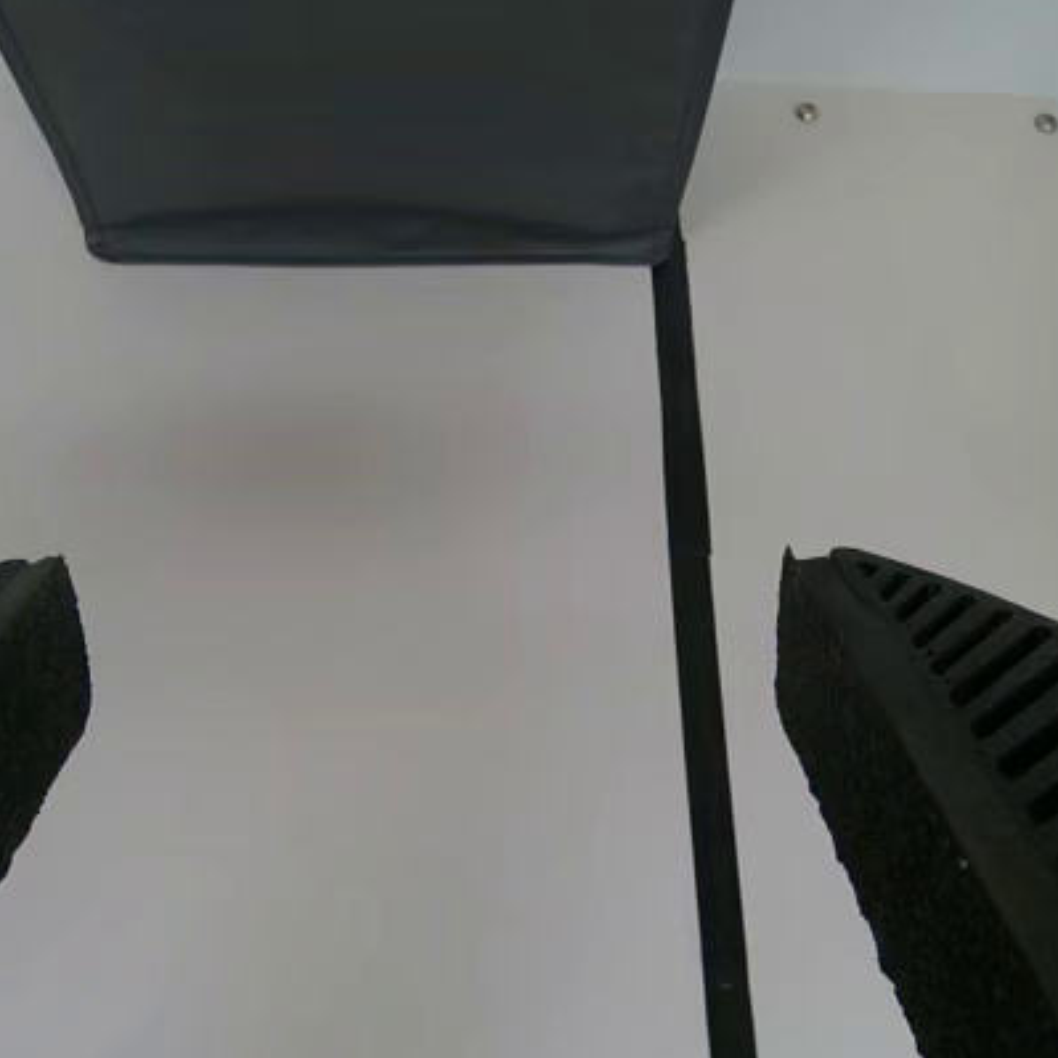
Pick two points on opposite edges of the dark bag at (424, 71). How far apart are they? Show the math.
True span: about 28.8 cm
Edges: (14, 71), (711, 71)
Span in pixels = 711 - 14 = 697 px
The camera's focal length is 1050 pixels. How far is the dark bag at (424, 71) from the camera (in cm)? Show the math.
Depth = focal length * true span / span in pixels = 1050 * 28.8 / 697 = 43.4 cm
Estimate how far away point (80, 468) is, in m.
0.476
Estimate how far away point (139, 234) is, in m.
0.512
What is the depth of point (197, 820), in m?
0.413
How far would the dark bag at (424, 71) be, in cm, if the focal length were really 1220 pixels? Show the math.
Depth = focal length * true span / span in pixels = 1220 * 28.8 / 697 = 50.4 cm
